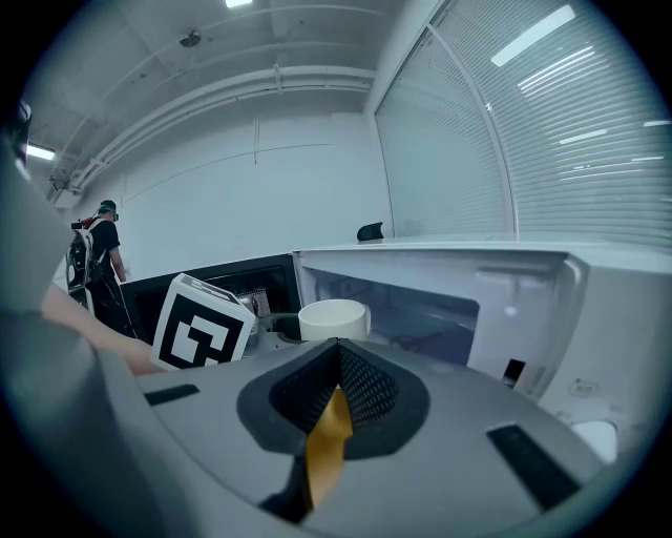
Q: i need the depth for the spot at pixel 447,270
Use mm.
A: 91 millimeters
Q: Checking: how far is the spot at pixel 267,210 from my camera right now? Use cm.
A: 164.3 centimeters
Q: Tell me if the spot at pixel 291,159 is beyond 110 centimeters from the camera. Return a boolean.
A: True
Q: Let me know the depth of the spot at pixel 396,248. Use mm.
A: 121 millimeters
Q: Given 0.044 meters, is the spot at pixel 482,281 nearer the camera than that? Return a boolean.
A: False
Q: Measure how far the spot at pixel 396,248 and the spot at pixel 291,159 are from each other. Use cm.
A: 201.9 centimeters
